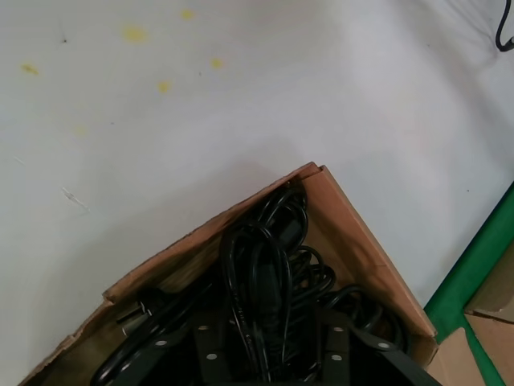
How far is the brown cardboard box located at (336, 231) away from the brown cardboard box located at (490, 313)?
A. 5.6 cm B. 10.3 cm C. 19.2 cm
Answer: C
